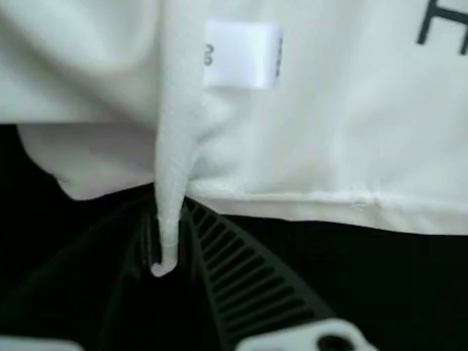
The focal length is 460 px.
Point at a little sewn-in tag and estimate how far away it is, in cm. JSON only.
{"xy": [242, 55], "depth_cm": 15.2}
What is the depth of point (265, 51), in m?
0.153
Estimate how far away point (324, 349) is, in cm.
9.2
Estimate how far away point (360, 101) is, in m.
0.163
